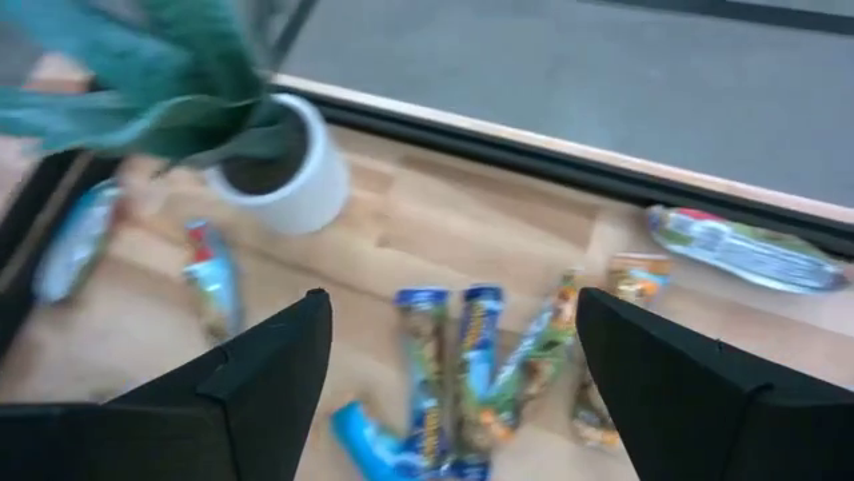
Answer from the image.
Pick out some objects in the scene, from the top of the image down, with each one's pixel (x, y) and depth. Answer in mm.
green potted plant: [188, 87]; 255 mm
white plant pot: [319, 190]; 343 mm
blue snack stick: [483, 303]; 313 mm
blue snack stick: [423, 310]; 323 mm
green snack wrapper: [541, 353]; 303 mm
blue snack stick: [378, 454]; 292 mm

